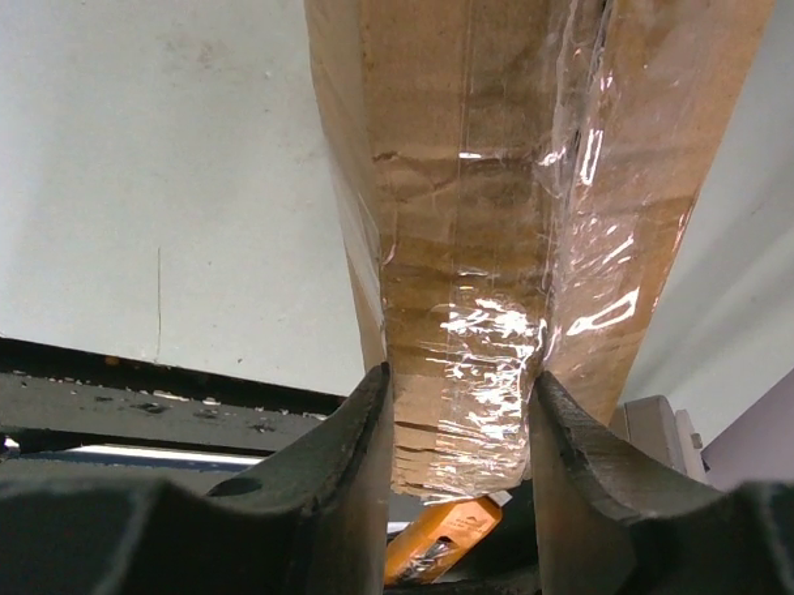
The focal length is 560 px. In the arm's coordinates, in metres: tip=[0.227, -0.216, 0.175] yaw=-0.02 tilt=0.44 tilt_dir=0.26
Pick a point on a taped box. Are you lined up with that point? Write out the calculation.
Taped box: at (526, 116)
Going straight down, the gripper lands at: (466, 381)
Gap right in the picture ~ 0.012 m
Gap up in the picture ~ 0.072 m
Picture right, in the arm's axes = (cos(yaw), sin(yaw)) = (cos(-0.02), sin(-0.02)) = (1.000, -0.020)
Picture up, in the arm's axes = (-sin(yaw), cos(yaw)) = (0.020, 1.000)
Move = gap right * picture right + gap up * picture up = 0.012 * (1.000, -0.020) + 0.072 * (0.020, 1.000) = (0.013, 0.072) m
Goal = tip + move = (0.227, -0.216) + (0.013, 0.072) = (0.240, -0.144) m
Length of the move = sqrt(0.013**2 + 0.072**2) = 0.073 m
Lined up (within 0.02 m)? 0.073 >= 0.02, so no
